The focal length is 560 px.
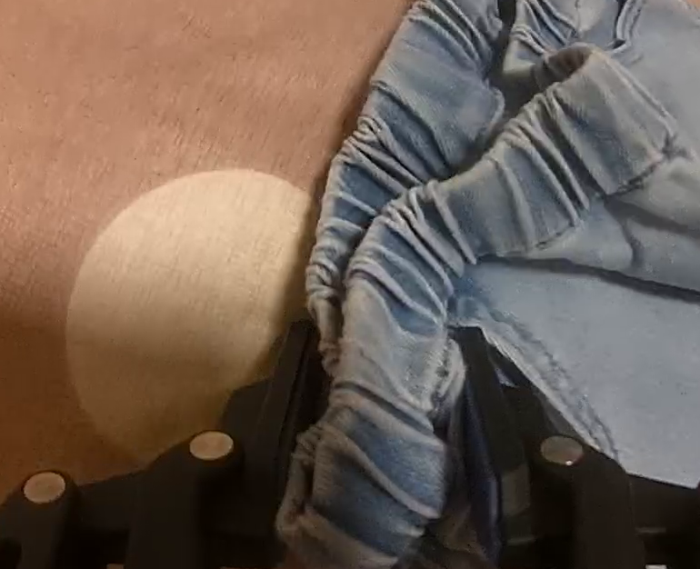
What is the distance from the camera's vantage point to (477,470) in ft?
0.28

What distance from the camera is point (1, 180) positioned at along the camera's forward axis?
10.2 centimetres

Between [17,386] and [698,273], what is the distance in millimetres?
167

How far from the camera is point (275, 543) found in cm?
7.1

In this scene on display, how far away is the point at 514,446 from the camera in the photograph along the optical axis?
0.08 m

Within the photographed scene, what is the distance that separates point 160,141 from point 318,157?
0.04 m

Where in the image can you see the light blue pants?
(612,264)

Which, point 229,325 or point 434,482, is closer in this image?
point 434,482

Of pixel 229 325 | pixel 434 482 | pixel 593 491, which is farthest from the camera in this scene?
pixel 229 325

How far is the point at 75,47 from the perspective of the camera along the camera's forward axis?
0.12 meters

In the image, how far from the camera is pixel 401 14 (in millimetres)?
157

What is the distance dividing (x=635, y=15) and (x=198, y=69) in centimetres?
17.6

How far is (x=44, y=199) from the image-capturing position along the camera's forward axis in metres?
0.10

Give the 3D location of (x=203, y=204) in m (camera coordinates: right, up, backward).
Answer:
(-0.032, 0.017, -0.117)

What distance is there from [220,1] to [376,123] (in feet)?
0.20

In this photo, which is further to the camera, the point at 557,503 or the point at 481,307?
the point at 481,307

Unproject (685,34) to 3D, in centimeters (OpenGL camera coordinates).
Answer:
(15.3, 11.0, -20.2)

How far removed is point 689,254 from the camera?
0.424 feet
